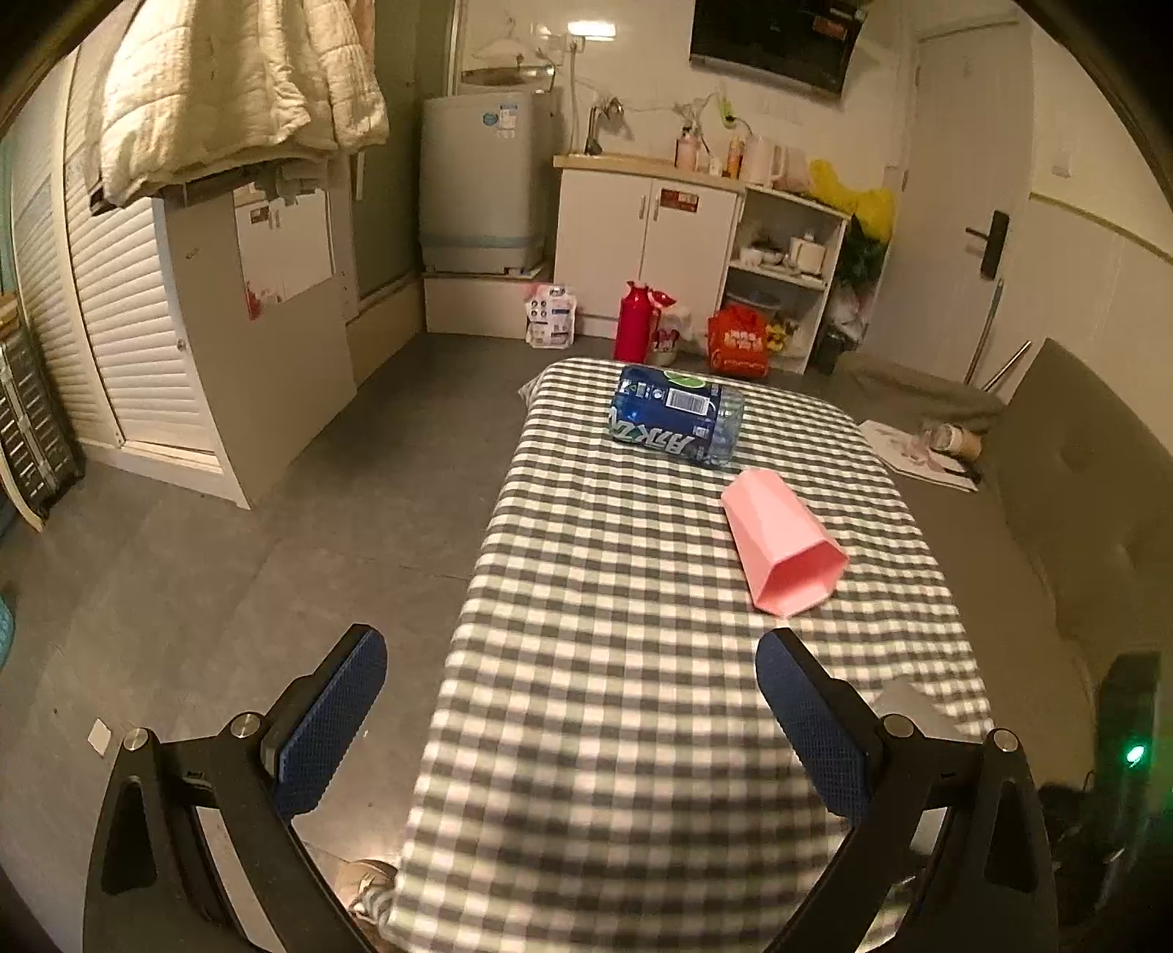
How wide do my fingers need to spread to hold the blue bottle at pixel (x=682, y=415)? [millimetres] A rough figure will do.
70
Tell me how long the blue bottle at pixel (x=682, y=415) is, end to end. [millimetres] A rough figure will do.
110
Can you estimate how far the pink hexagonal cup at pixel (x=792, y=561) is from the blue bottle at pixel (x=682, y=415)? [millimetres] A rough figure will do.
159
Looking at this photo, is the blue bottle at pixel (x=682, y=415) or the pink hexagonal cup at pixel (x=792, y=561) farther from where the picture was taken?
blue bottle
